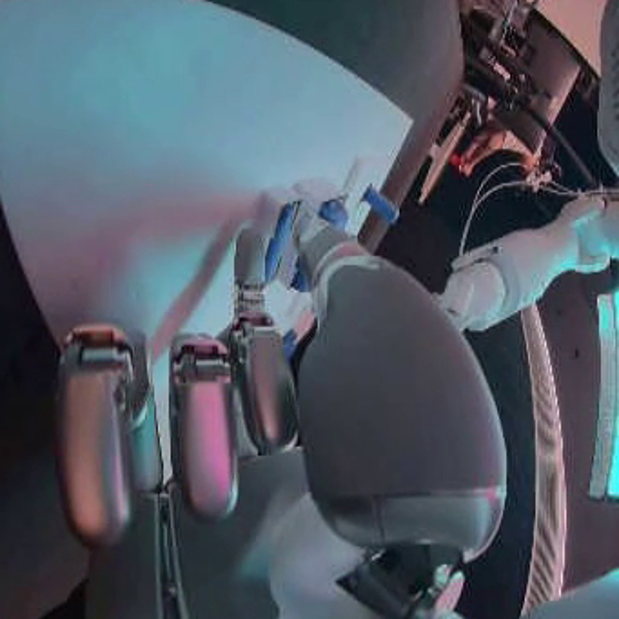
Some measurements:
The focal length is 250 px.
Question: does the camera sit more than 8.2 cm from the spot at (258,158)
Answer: yes

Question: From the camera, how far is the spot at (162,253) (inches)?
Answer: 4 in

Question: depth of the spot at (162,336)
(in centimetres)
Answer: 12 cm

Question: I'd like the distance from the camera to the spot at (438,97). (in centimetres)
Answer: 34 cm

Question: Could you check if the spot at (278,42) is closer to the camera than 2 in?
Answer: no

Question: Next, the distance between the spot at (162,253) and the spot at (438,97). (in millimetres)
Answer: 476 mm

